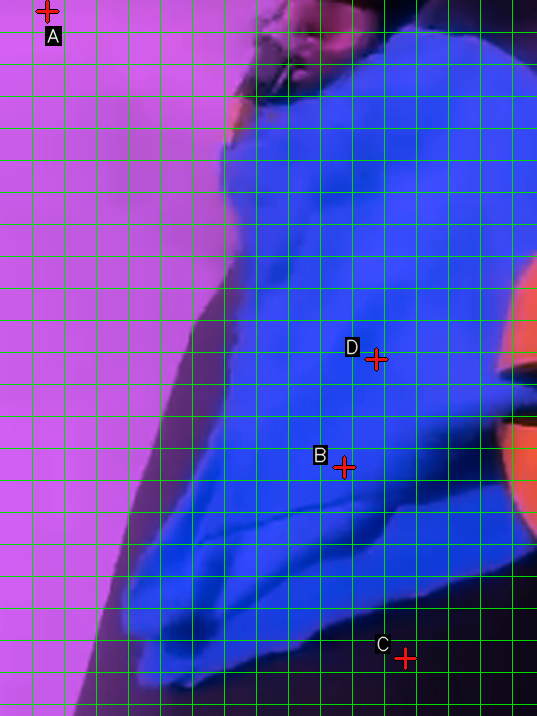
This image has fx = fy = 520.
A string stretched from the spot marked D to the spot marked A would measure 1770 millimetres.
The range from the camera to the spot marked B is 164 millimetres.
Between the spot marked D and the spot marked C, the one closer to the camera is the spot marked C.
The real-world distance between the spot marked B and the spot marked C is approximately 66 millimetres.
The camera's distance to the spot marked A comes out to 1304 millimetres.
